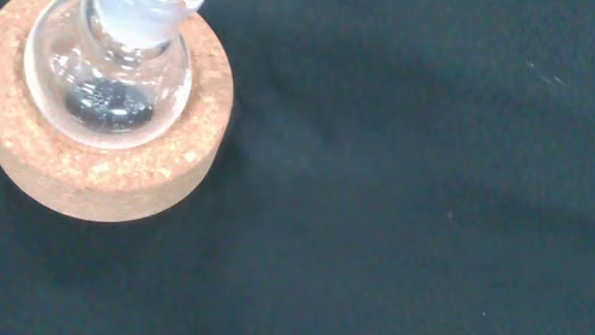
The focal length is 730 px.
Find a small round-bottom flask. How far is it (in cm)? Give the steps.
Location: (108, 66)
Edges: (36, 22), (186, 48)
Apparent span = sqrt((186 - 36)^2 + (48 - 22)^2) = 152 px
True span: about 4.4 cm
Depth = focal length * true span / apparent span = 730 * 4.4 / 152 = 21.1 cm
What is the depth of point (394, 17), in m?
0.307
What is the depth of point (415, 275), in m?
0.267
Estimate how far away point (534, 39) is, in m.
0.324
